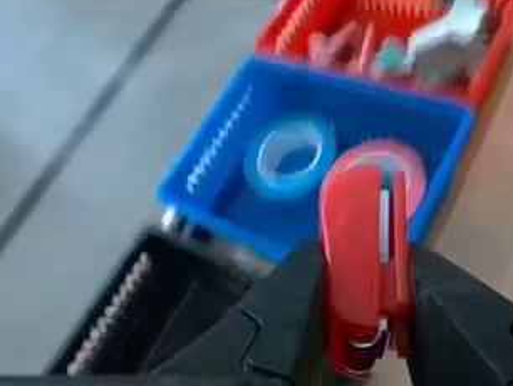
<question>Picture this frame reflected across its vertical center line. On which side of the pink tape roll at (393, 155), right or left, does the blue roll at (295, 138) land?</question>
<answer>right</answer>
<question>Measured horizontally, which is nearer the left border of the photo: the pink tape roll at (393, 155) or the blue roll at (295, 138)?</question>
<answer>the blue roll</answer>
